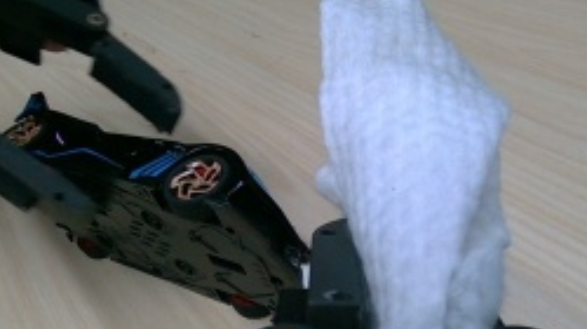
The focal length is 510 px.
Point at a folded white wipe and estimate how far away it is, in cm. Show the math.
Position in the image: (416, 142)
Edges: (355, 245), (508, 245)
Size in pixels = 508 - 355 = 153 px
Physical size ≈ 2.6 cm
Distance from the camera = focal length * physical size / size in pixels = 510 * 2.6 / 153 = 8.7 cm
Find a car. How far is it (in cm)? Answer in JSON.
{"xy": [170, 212], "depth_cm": 15.9}
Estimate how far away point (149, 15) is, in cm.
41.8
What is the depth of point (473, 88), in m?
0.093
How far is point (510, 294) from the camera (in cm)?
17.7
